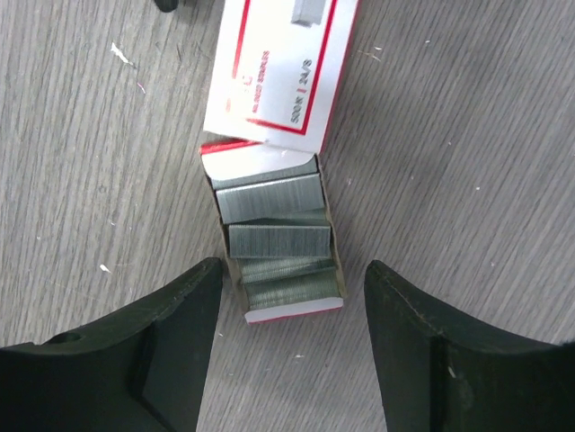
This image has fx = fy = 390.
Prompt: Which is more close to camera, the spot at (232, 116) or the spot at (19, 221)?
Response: the spot at (232, 116)

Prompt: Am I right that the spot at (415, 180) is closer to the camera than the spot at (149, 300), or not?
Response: no

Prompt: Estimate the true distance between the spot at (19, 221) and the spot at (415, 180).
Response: 14.9 centimetres

